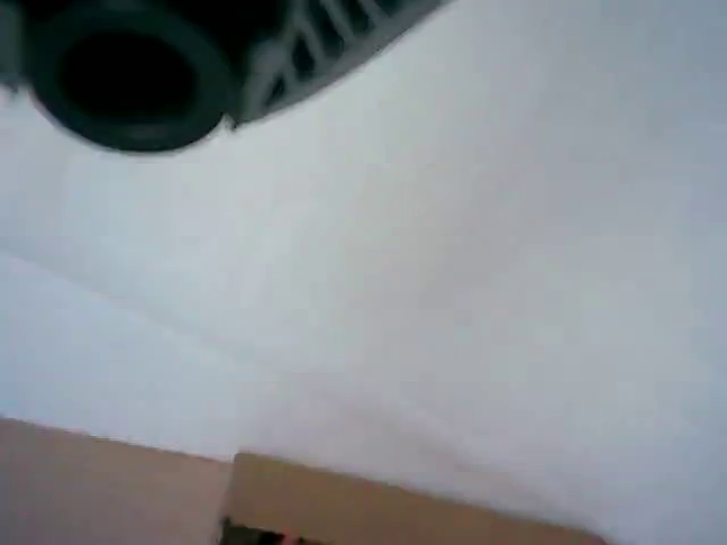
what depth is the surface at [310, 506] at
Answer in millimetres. Around 325 millimetres.
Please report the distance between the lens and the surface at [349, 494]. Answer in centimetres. About 33.0 centimetres from the camera.
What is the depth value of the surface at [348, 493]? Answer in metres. That's 0.330 metres.
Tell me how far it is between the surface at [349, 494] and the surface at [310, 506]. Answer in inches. Best guess: 1.0 inches.
